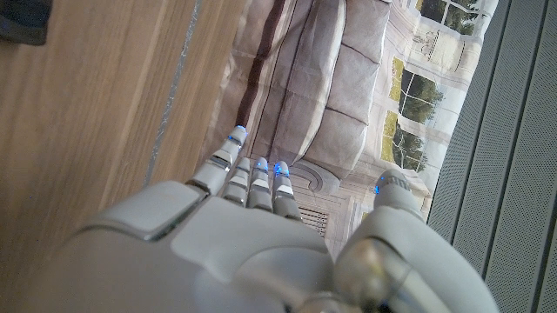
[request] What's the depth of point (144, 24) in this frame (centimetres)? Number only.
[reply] 20.8
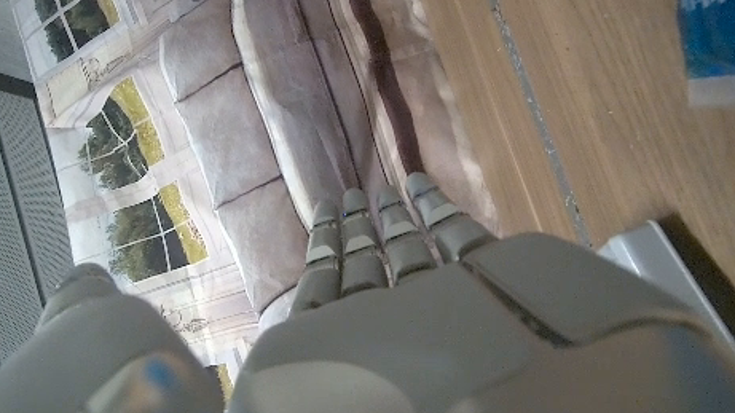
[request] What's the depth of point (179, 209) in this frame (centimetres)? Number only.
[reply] 63.2
